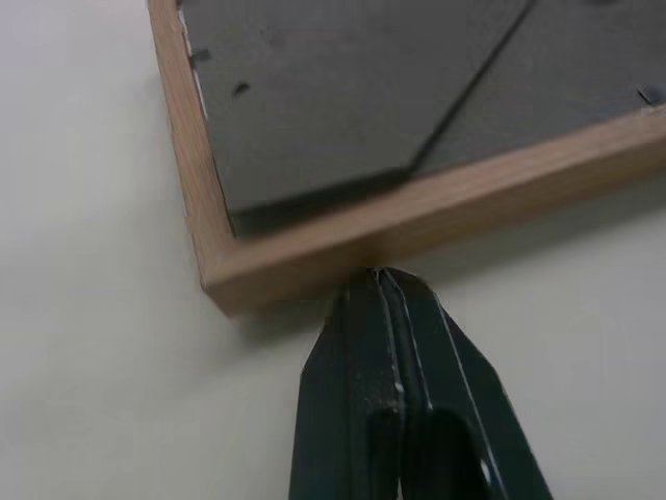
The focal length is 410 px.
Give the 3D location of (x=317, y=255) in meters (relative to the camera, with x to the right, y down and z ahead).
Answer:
(-0.003, 0.001, 0.083)

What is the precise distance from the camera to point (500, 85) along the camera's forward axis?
9.8 centimetres

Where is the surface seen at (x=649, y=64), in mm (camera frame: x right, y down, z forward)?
(79, -47, 102)

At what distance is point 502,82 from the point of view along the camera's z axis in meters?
0.099

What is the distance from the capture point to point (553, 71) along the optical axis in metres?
0.101

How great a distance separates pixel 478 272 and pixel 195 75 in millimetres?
91

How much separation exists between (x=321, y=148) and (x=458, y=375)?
0.051 metres

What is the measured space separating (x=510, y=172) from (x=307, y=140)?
43 millimetres

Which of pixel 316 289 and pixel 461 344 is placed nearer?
pixel 461 344

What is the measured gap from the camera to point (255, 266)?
0.081 metres

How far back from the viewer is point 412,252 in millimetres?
95

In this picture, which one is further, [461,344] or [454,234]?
[454,234]

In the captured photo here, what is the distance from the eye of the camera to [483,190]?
85mm

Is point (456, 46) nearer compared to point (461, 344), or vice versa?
point (461, 344)

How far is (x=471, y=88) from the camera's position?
0.320 feet

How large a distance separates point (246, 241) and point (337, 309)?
0.078ft

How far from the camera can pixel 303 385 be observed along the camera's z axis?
0.068 metres

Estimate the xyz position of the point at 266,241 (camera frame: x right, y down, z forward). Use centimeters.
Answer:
(-1.3, -0.2, 8.3)

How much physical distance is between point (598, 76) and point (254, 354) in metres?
0.108

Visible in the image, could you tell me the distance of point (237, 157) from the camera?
3.40 inches
